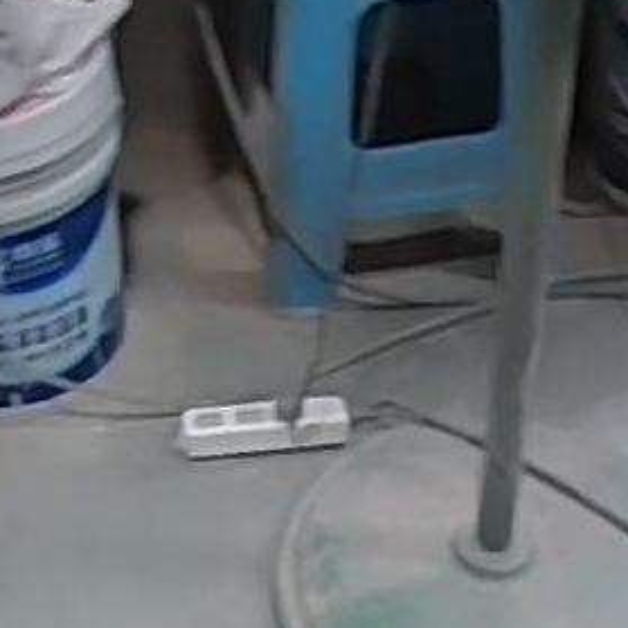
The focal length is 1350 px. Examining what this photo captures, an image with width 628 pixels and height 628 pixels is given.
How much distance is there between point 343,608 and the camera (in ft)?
3.99

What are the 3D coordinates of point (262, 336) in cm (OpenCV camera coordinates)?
(-5.6, 2.5, 146.4)

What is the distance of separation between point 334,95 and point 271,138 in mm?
88

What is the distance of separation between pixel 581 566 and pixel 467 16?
20.82 inches

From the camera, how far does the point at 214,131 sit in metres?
1.65

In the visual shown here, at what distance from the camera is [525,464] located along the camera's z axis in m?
1.31

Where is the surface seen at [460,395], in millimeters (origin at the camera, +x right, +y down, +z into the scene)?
(160, 89, 1478)

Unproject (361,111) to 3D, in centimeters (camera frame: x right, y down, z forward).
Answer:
(4.7, -20.1, 134.7)

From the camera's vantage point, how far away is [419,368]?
4.868ft

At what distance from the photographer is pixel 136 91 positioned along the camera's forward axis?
1598 millimetres

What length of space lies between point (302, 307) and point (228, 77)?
27.0 centimetres

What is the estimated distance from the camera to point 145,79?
5.185 ft

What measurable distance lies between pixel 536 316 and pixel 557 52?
0.30 meters

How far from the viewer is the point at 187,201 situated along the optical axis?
5.181 ft

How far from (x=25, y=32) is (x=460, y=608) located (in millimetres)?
640

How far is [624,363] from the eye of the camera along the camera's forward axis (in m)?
1.47

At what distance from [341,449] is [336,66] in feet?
1.24

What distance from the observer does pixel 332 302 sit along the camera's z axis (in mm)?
1491
